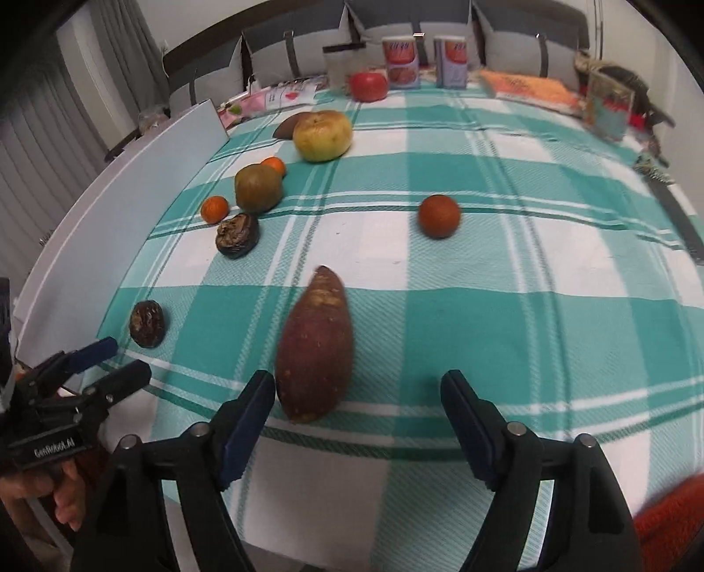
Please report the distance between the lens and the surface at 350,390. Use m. 0.141 m.
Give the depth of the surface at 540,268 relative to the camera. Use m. 0.157 m.
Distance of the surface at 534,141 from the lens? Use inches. 9.9 in.
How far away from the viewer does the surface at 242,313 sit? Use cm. 18.1 cm.
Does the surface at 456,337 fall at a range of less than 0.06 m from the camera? No.
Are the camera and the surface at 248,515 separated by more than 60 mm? Yes.
